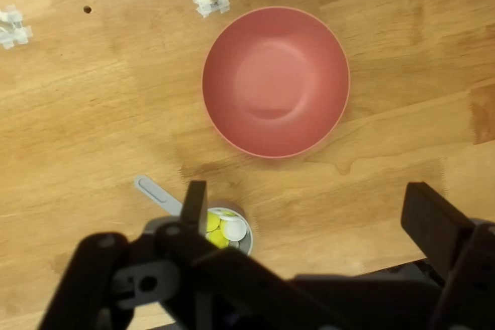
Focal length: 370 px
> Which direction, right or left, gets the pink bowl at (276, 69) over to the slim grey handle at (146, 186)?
left
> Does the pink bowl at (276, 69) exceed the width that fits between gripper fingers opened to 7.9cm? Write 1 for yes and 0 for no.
1
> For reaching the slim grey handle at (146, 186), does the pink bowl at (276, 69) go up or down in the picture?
down
